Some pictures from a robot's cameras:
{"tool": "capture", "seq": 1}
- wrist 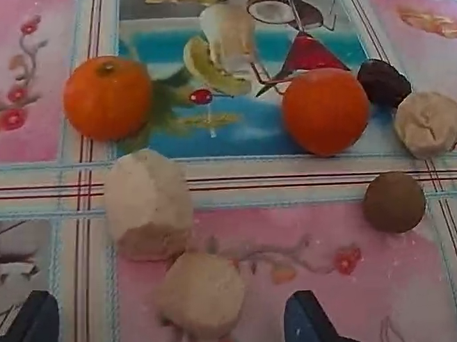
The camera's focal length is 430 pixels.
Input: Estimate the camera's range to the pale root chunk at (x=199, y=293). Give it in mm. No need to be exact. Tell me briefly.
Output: Roughly 121mm.
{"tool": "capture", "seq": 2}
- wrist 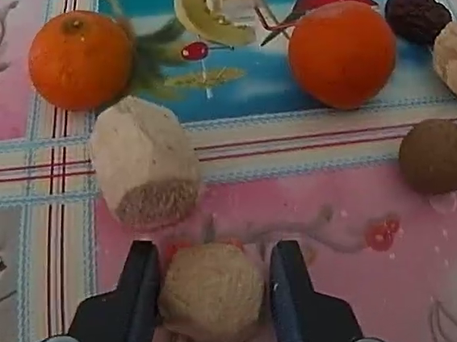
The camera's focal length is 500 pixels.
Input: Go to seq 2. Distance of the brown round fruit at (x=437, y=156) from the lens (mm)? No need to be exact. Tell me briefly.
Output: That's 127mm.
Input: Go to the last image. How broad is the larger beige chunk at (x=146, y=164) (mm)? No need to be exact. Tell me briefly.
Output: My estimate is 26mm.
